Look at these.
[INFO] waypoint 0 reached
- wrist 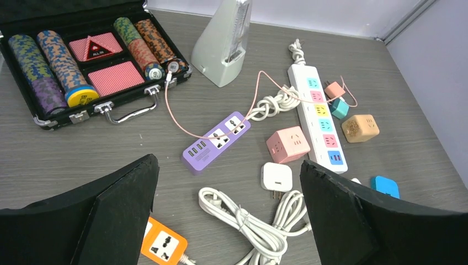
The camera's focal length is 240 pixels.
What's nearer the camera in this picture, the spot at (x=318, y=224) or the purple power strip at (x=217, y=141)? the spot at (x=318, y=224)
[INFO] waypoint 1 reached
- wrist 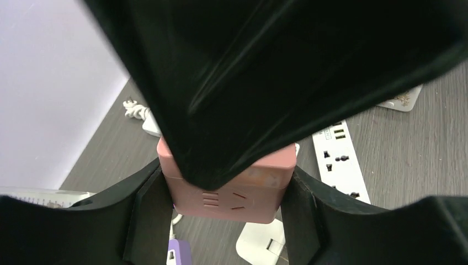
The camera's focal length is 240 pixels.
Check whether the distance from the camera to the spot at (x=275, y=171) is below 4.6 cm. no
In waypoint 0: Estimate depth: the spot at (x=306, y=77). 63.0 cm
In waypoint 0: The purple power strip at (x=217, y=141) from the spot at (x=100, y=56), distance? 30.1 cm
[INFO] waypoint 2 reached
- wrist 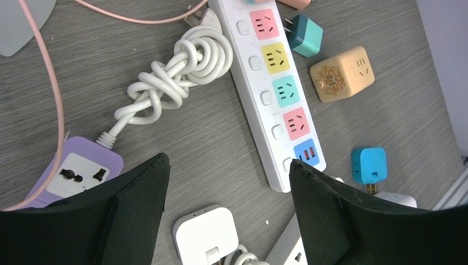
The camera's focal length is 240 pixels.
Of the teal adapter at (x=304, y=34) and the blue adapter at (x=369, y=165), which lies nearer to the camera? the teal adapter
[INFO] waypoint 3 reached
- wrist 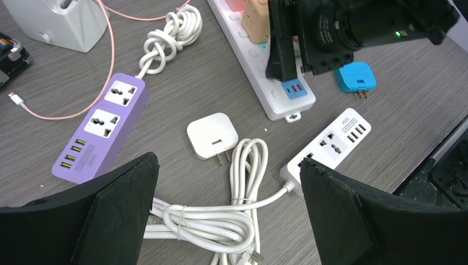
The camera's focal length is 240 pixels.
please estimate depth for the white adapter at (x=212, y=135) 33.7 cm
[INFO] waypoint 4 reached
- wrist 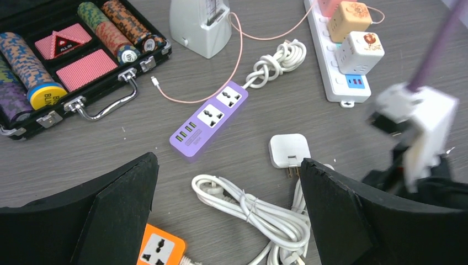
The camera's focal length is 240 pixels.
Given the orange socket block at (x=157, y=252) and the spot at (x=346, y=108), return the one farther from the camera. the spot at (x=346, y=108)
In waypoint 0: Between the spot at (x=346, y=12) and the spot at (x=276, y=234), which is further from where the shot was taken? the spot at (x=346, y=12)
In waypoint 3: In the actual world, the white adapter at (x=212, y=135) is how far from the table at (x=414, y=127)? 35.9 cm
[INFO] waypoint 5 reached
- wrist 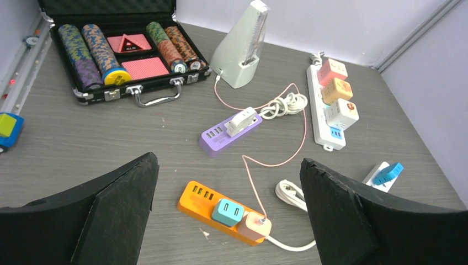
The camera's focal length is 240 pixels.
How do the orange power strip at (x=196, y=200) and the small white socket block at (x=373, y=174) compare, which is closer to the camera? the orange power strip
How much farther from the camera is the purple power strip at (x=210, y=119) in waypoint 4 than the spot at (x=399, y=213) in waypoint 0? 33.3 cm
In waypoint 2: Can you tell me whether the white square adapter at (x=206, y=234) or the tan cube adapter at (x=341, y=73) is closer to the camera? the white square adapter
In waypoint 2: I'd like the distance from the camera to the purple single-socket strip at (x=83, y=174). 19.3 cm
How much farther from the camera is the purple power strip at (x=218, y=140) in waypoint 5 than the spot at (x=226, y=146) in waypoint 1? 41.6 cm
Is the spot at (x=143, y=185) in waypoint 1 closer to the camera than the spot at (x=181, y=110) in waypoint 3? yes
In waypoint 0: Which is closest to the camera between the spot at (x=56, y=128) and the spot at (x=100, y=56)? the spot at (x=56, y=128)
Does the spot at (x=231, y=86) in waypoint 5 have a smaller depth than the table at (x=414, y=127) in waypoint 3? no
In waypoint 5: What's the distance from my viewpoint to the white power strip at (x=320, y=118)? 63.7 cm
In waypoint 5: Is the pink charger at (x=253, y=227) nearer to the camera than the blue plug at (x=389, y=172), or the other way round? the pink charger
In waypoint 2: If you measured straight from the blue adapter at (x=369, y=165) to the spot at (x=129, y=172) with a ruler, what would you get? 37.1 cm
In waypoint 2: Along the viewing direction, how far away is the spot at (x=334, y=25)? 38.1 cm
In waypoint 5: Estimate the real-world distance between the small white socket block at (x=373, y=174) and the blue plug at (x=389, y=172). 6.4 cm
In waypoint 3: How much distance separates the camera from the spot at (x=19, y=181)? 29.1 cm
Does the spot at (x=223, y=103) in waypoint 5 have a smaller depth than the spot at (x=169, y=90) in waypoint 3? no
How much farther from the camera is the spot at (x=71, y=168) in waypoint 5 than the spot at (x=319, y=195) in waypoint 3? 27.6 cm
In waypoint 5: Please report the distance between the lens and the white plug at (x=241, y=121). 46.2 cm
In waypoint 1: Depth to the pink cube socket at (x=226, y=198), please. 12.0 cm
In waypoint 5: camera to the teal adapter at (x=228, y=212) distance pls 36.4 cm
